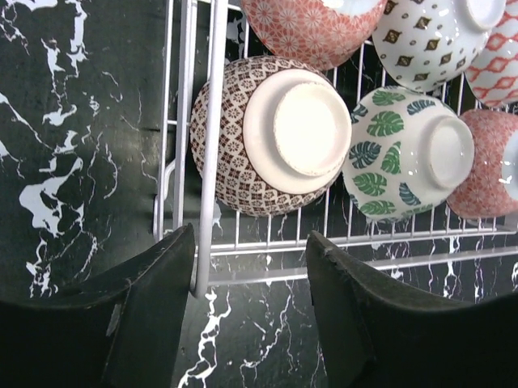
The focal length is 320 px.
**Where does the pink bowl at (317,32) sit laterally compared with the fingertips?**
right: 43 millimeters

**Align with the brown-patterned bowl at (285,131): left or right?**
right

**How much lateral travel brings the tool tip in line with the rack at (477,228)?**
right: 292 millimeters

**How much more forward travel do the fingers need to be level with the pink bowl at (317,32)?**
approximately 132 millimeters

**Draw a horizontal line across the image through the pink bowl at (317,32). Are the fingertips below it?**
yes

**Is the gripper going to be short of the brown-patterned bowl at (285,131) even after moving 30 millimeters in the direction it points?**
yes

